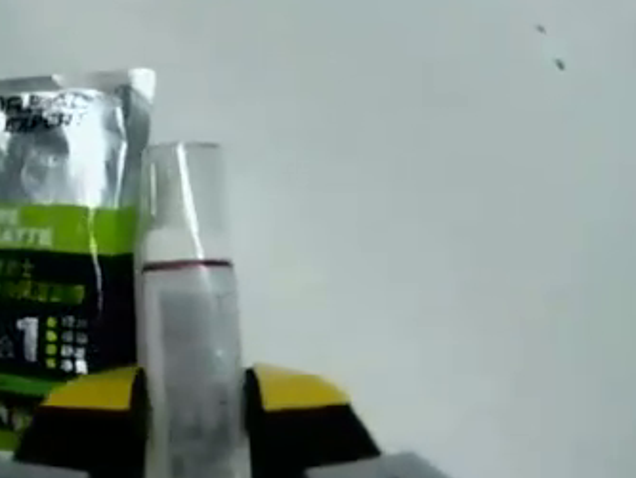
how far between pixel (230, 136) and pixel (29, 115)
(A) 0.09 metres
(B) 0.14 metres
(A)
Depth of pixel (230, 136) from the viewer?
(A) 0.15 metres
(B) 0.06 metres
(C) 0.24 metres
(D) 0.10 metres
(A)
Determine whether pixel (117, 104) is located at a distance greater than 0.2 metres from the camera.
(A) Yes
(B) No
(B)
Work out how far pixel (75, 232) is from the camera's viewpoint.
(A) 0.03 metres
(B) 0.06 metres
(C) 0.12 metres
(C)
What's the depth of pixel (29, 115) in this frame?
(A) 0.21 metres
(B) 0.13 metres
(B)
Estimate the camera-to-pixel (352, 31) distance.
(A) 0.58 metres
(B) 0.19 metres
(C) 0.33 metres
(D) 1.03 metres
(B)
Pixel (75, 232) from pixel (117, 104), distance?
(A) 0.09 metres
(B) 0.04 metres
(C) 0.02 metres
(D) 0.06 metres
(D)
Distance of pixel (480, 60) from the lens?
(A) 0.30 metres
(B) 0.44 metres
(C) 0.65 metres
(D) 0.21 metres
(D)
